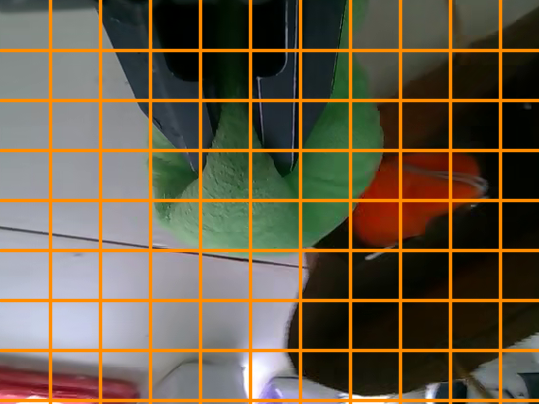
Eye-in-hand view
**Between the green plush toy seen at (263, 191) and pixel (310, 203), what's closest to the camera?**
The green plush toy seen at (263, 191).

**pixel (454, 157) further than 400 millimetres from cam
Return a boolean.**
False

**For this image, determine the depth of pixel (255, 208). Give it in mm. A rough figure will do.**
82 millimetres.

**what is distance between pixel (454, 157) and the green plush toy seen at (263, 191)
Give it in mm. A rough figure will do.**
156 millimetres.

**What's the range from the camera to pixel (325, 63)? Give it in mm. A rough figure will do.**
60 millimetres.

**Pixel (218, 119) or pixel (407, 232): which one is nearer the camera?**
Pixel (218, 119).

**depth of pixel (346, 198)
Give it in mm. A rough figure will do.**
113 millimetres.

